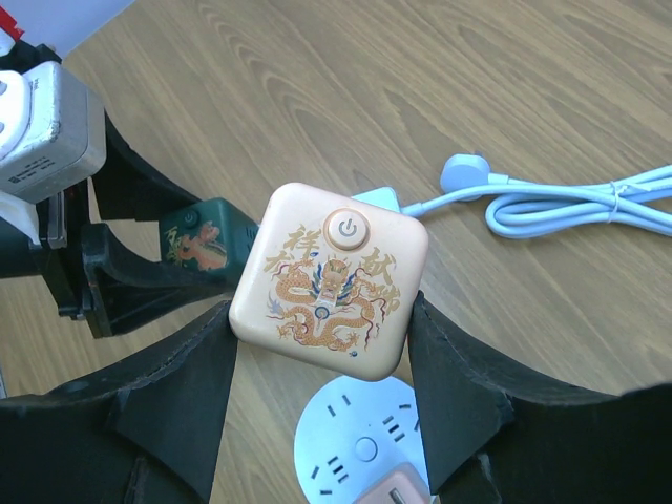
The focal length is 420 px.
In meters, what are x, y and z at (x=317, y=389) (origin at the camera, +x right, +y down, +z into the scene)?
(-0.016, 0.104, 0.323)

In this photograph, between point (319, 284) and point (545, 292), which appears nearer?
point (319, 284)

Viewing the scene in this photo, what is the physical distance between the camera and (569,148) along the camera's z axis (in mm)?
329

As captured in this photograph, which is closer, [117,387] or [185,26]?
[117,387]

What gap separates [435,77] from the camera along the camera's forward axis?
382mm

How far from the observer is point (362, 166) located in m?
0.37

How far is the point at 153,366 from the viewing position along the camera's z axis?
0.286ft

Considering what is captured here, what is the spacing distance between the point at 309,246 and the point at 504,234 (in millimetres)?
219

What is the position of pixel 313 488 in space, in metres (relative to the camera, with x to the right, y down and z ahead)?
(-0.016, 0.154, 0.271)

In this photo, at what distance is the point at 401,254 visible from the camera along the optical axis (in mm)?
135

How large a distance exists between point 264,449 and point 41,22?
0.62m

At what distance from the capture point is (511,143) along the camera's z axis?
13.52 inches

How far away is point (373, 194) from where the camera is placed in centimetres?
33.0

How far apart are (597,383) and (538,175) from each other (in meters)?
0.16

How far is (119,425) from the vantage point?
0.07m

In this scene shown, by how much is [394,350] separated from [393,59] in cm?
35.2

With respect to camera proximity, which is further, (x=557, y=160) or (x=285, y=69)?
(x=285, y=69)
